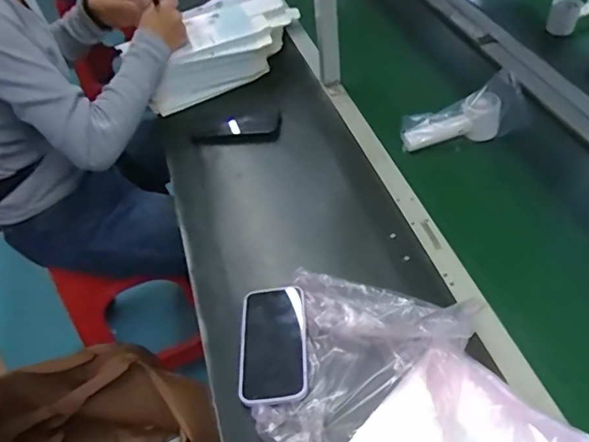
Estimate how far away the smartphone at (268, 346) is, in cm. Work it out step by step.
Edge pixels: (271, 288), (274, 404)
Actual span parallel to the image plane ≈ 13.6 cm
Span in pixels = sqrt((274 - 271)^2 + (404 - 288)^2) = 116 px
Focal length ≈ 500 px
Distance = focal length * actual span / span in pixels = 500 * 13.6 / 116 = 58.6 cm
